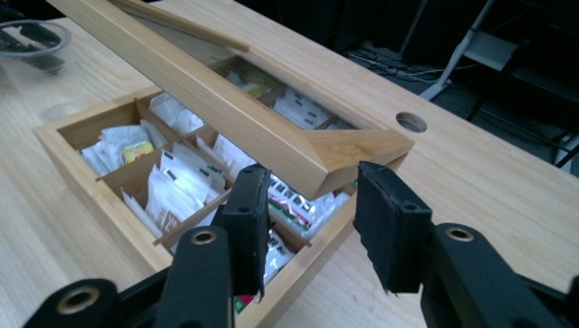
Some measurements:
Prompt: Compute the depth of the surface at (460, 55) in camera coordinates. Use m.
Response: Depth: 1.781 m.

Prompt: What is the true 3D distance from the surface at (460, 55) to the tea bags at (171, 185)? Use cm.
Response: About 203.7 cm apart.

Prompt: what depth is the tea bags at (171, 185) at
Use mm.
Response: 222 mm from the camera.

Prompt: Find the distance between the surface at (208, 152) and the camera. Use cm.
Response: I'd say 25.0 cm.

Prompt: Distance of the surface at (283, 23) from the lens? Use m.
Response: It's 1.857 m away.

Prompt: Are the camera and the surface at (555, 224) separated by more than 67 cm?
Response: No.

